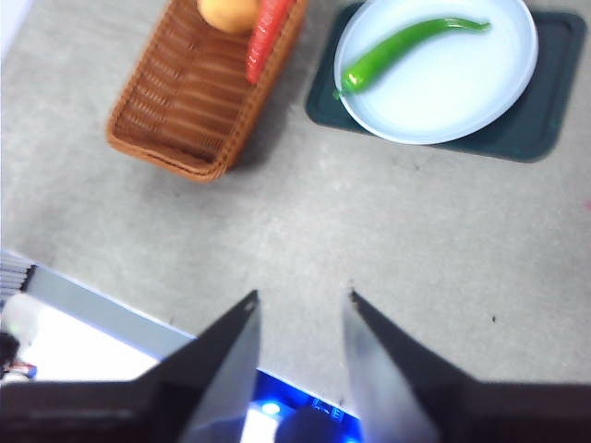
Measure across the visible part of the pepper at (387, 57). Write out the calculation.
Real span: about 14.0 cm
Edges: (342, 80), (464, 19)
Span in pixels = sqrt((464 - 342)^2 + (80 - 19)^2) = 136 px
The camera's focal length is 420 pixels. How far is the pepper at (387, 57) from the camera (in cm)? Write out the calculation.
Depth = focal length * real span / span in pixels = 420 * 14.0 / 136 = 43.2 cm
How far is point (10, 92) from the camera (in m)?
0.718
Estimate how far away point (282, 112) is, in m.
0.513
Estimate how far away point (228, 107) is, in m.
0.530
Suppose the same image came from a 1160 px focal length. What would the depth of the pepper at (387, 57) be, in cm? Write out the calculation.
Depth = focal length * real span / span in pixels = 1160 * 14.0 / 136 = 119.4 cm
